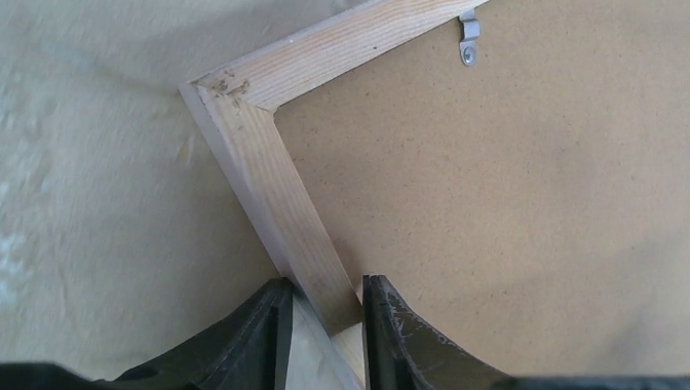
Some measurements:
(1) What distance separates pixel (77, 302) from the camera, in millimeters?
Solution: 123 mm
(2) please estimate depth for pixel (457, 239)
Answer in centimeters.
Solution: 18.5 cm
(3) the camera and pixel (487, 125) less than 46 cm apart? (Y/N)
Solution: Y
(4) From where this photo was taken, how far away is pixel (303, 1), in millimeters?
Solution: 143 mm
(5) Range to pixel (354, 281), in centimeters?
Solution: 16.4 cm
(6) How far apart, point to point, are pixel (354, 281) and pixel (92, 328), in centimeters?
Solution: 8.5 cm
